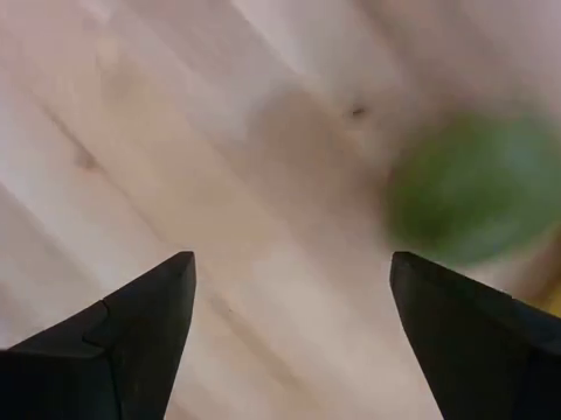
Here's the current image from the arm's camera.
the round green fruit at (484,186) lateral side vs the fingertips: right
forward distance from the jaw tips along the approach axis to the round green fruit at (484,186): 0.042 m
